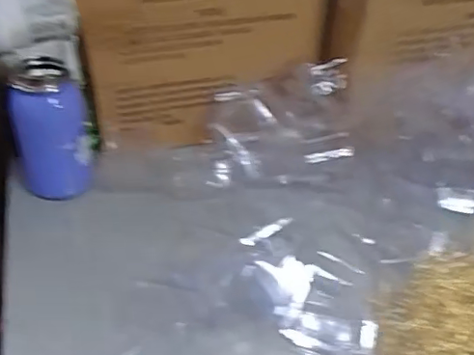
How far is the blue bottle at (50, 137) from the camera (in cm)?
61.6
